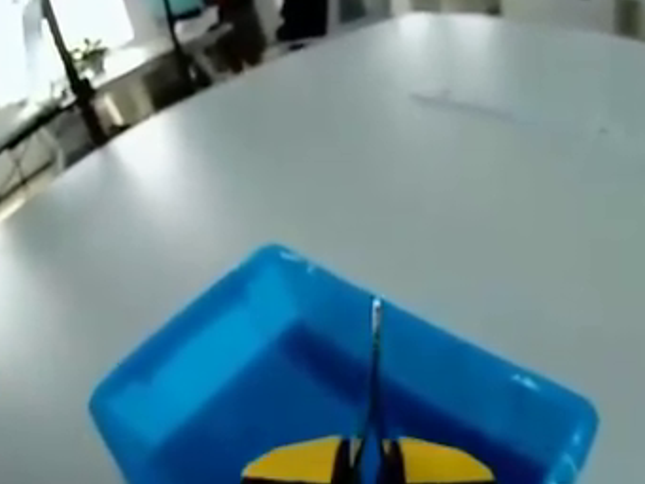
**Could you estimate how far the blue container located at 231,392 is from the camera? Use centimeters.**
about 19.8 cm

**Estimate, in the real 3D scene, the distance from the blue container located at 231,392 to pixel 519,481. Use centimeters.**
about 14.6 cm

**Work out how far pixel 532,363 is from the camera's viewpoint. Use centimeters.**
about 17.2 cm

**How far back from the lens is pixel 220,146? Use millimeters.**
about 473 mm

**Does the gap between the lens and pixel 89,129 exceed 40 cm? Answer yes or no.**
yes

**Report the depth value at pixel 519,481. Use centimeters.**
about 12.7 cm

